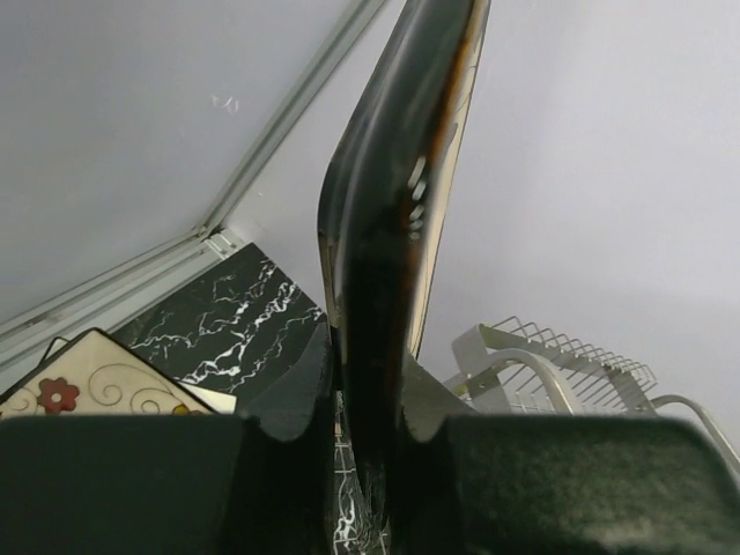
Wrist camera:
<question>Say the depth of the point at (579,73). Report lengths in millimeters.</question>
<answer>The camera is 563 millimeters from the point at (579,73).</answer>
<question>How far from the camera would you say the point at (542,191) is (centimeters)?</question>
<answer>The depth is 63.5 centimeters.</answer>
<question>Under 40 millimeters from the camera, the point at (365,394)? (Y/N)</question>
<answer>N</answer>
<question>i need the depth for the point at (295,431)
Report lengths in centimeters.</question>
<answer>It's about 6.6 centimeters away.</answer>
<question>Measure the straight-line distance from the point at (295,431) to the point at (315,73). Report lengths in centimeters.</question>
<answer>They're about 66.0 centimeters apart.</answer>
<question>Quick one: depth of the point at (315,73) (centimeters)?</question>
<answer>It's 63.9 centimeters away.</answer>
